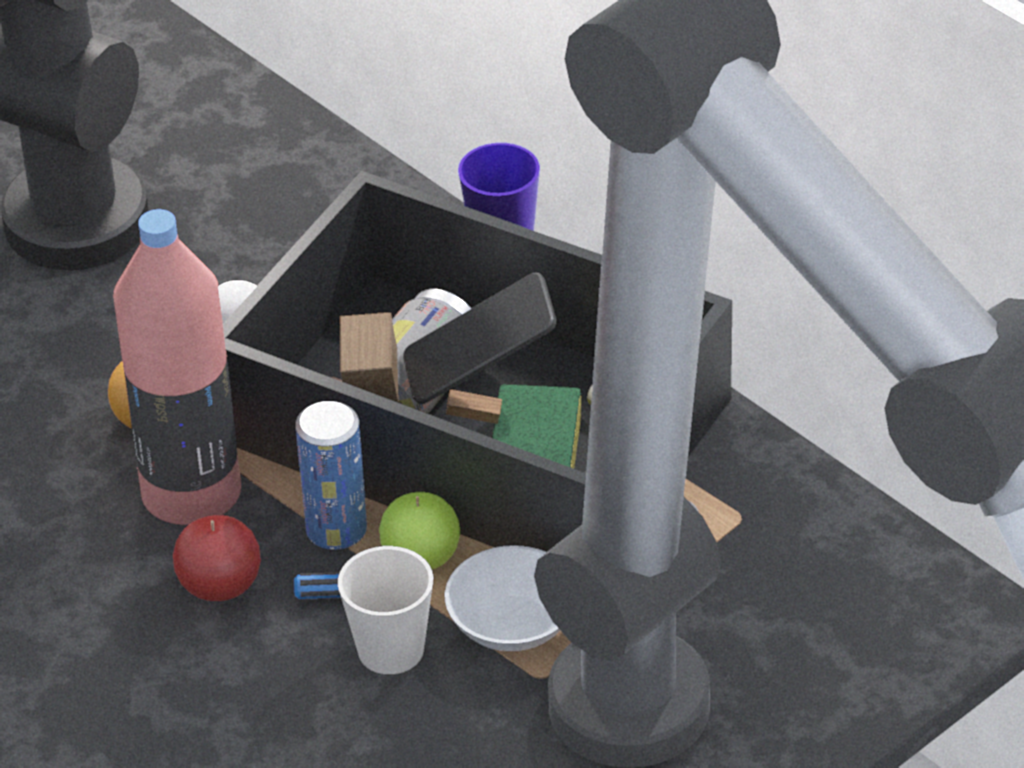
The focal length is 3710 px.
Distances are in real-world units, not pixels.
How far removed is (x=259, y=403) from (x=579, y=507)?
12.61 inches

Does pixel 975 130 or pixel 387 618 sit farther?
pixel 975 130

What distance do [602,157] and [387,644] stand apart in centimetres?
90.3

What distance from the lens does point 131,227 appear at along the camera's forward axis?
11.440 feet

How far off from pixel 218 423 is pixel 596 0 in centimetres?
74.4

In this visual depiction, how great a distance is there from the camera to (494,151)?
134.99 inches

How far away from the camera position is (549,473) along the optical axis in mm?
3103

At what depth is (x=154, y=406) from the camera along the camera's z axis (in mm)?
3143

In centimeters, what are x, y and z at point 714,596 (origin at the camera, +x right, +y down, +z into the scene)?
(17.2, 18.1, 315.7)

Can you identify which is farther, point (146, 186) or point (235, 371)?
point (146, 186)

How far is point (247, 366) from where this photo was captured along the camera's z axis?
3.221 metres

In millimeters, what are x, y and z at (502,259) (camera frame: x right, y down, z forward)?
(-9, -112, 3351)

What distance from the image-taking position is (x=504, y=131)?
3949 millimetres

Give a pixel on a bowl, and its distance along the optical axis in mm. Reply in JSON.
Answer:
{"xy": [500, 599], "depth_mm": 3154}

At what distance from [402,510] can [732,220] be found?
689 millimetres

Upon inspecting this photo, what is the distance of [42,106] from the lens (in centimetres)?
336.6

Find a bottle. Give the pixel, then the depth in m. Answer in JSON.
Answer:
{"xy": [176, 377], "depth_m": 3.116}

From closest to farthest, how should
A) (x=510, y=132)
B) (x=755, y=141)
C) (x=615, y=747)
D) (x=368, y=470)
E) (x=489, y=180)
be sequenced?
(x=755, y=141) → (x=615, y=747) → (x=368, y=470) → (x=489, y=180) → (x=510, y=132)

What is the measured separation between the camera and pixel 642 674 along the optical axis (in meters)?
2.983
